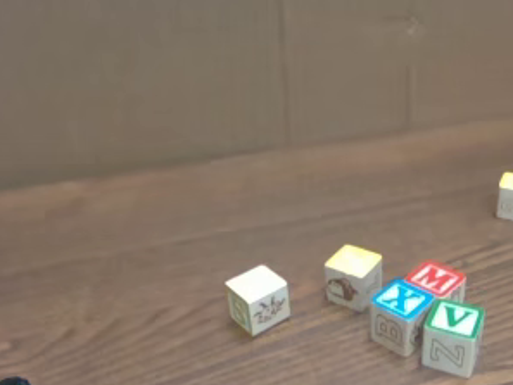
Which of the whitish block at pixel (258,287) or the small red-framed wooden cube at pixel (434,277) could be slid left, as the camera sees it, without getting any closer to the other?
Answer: The whitish block
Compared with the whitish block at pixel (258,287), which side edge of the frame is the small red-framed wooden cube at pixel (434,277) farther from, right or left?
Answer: Left
